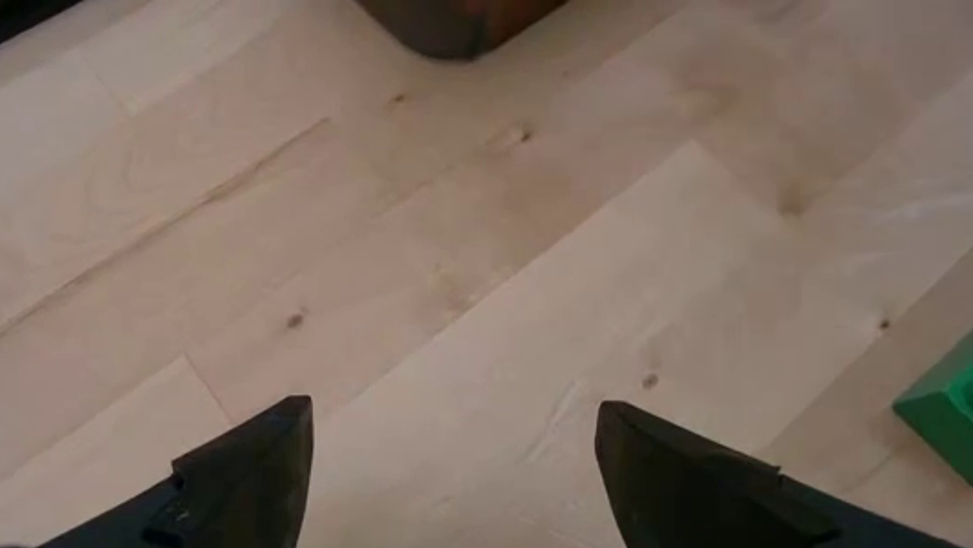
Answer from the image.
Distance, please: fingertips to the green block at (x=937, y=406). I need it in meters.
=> 0.169 meters
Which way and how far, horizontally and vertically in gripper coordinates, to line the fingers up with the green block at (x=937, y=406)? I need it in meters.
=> right: 0.154 meters, down: 0.027 meters
